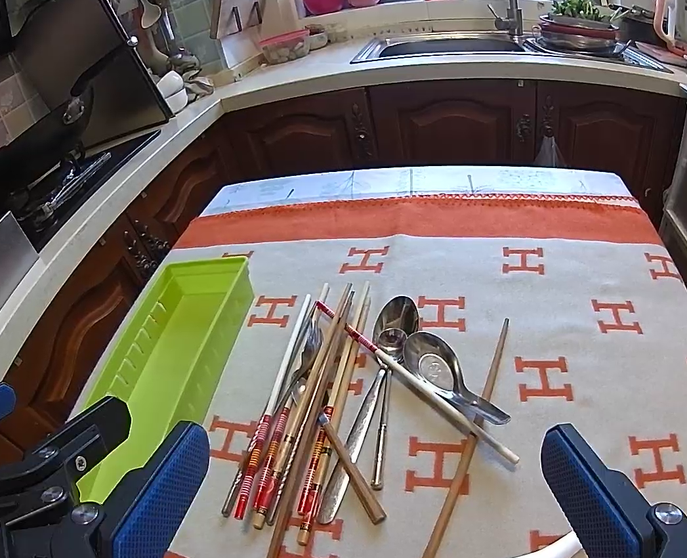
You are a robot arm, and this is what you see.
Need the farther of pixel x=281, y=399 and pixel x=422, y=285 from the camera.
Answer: Pixel x=422, y=285 is deeper.
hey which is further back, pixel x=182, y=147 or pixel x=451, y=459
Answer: It would be pixel x=182, y=147.
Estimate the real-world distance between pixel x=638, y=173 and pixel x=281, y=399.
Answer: They're about 95.2cm apart.
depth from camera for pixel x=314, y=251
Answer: 48.1cm from the camera.
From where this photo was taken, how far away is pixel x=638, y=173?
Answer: Looks like 76.1cm.
